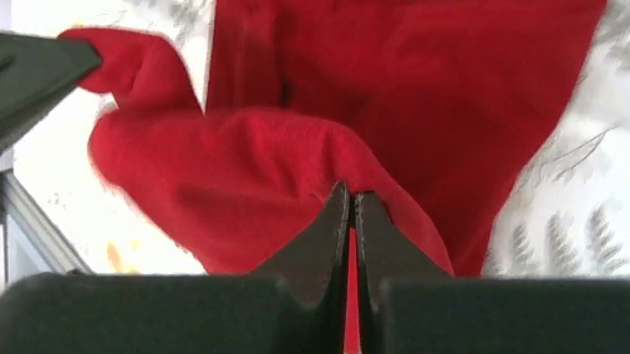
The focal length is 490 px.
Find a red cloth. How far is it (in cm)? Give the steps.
Position in the image: (411, 80)
Edge pixels: (91, 42), (562, 111)
Span in pixels = sqrt((562 - 91)^2 + (111 - 42)^2) = 476 px
True span ≈ 22.3 cm
Depth = focal length * true span / span in pixels = 490 * 22.3 / 476 = 23.0 cm
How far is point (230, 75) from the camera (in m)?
0.335
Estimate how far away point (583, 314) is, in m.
0.032
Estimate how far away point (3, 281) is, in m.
0.775
